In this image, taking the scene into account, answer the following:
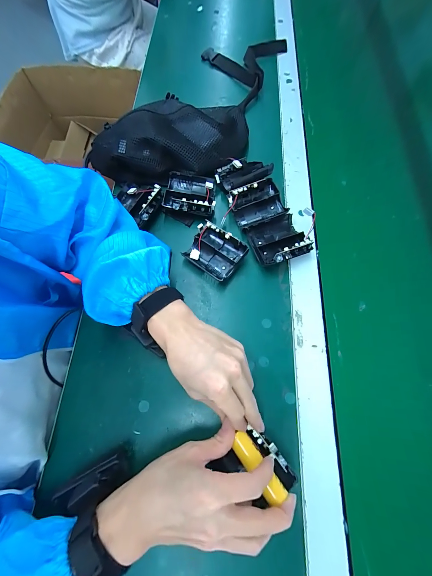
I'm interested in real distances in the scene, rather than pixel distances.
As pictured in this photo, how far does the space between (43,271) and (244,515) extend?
11.66 inches

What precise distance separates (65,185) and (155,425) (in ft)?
0.987

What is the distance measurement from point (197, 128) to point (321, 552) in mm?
564

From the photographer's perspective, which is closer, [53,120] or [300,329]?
[300,329]

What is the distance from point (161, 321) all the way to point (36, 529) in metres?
0.207

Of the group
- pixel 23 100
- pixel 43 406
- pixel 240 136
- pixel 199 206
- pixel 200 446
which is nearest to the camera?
pixel 200 446

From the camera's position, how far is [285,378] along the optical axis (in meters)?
0.339

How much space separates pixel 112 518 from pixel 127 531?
0.017 meters

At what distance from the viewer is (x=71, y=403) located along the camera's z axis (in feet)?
1.073

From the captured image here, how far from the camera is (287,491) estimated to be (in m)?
0.268

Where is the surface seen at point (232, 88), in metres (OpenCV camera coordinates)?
(0.038, -0.452, 0.549)

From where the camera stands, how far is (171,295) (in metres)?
0.302

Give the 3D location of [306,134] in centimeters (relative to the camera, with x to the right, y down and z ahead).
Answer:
(17.4, -29.8, 48.1)

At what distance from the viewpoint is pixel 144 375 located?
34.5 centimetres

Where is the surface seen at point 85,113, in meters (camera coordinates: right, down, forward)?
(-0.535, -0.715, 0.986)

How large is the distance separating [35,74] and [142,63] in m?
0.445

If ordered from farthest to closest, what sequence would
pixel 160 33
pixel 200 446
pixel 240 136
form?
1. pixel 160 33
2. pixel 240 136
3. pixel 200 446

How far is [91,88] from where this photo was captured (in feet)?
2.987

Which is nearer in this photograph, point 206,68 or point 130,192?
point 130,192

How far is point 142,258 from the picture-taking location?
0.912 feet

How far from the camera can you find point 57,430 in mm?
319

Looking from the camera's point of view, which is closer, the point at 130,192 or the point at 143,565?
the point at 143,565

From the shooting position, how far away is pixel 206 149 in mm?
399
